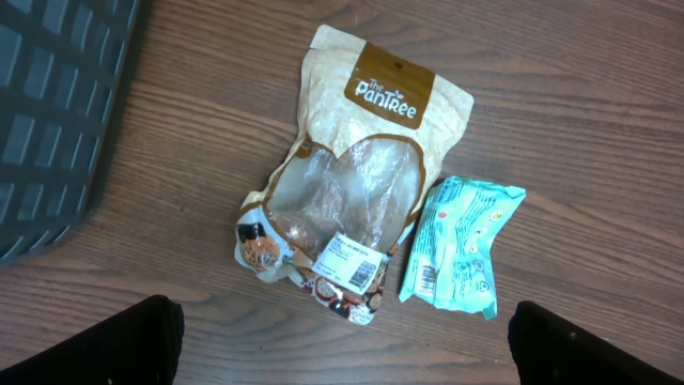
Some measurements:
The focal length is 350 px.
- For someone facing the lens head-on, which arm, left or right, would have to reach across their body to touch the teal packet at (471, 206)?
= right
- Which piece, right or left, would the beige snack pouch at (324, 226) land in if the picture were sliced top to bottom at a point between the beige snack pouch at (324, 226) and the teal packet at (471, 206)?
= left
